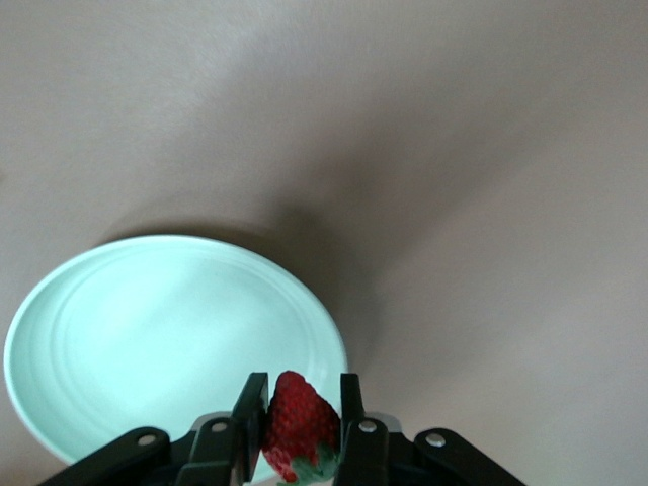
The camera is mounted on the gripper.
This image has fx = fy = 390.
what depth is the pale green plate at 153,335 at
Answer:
24.7 cm
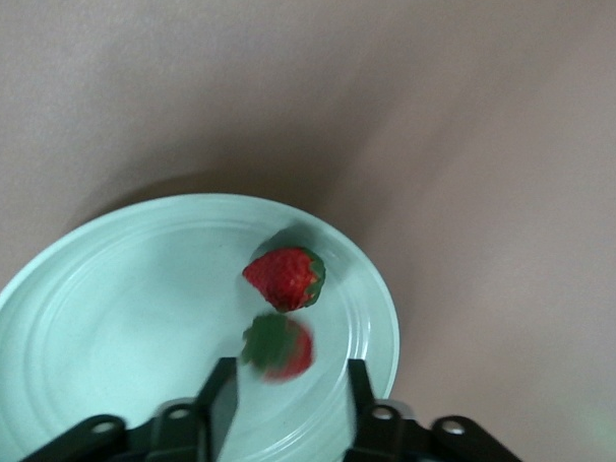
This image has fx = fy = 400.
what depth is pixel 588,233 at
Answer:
25.9 cm
